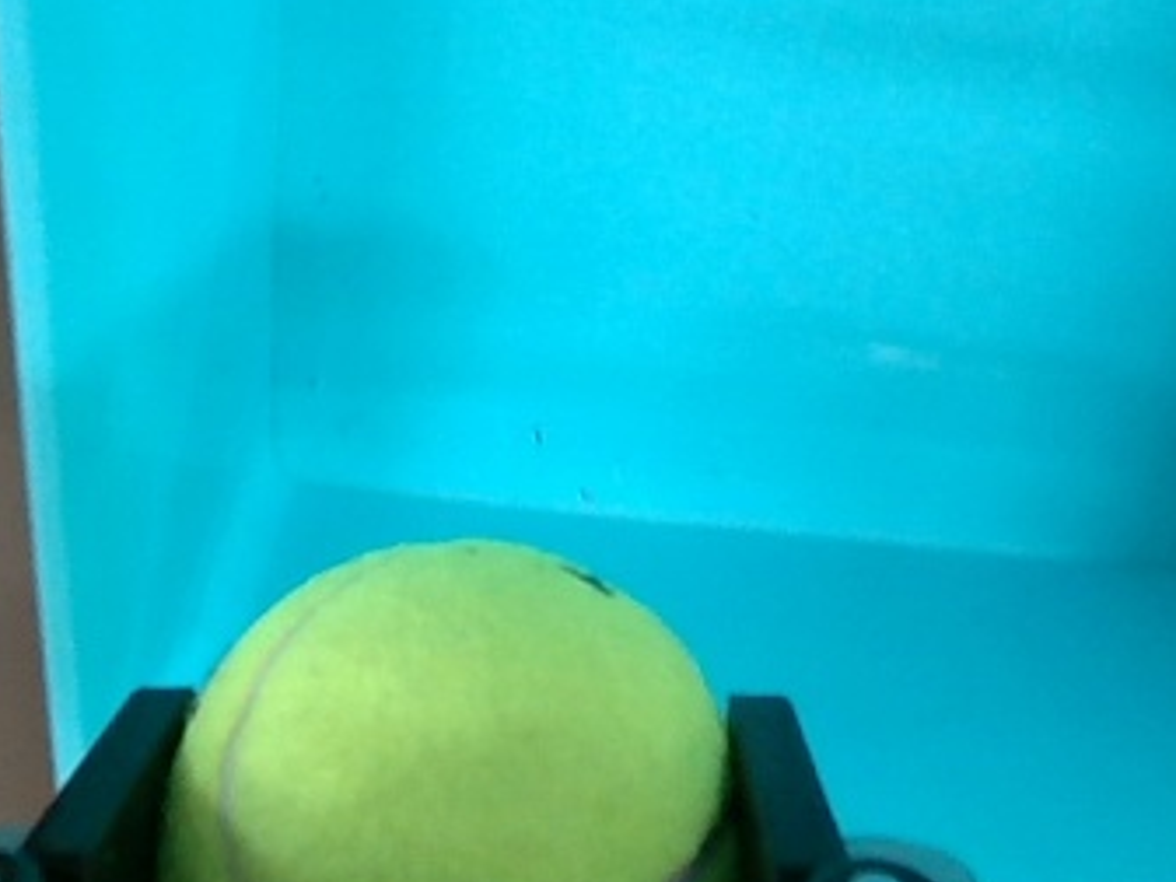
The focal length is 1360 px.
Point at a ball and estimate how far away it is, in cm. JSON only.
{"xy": [456, 813], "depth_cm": 12.8}
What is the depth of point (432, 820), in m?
0.128
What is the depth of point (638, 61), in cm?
25.7
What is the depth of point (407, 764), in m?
0.130
